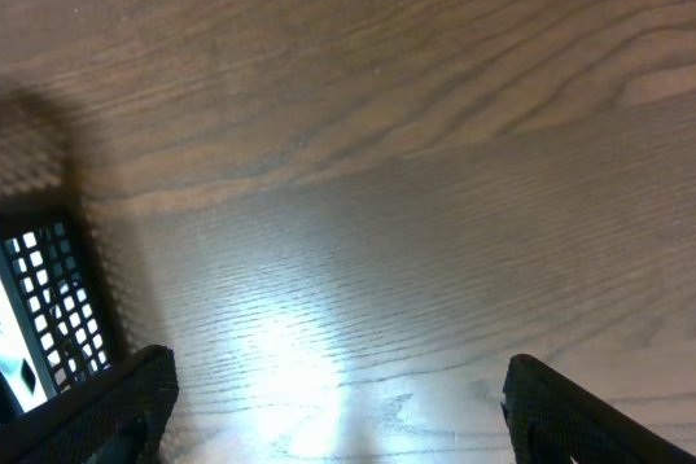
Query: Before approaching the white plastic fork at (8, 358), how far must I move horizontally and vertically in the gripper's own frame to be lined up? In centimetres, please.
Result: left by 25.7, down by 15.5
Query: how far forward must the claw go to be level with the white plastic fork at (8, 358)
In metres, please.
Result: 0.179
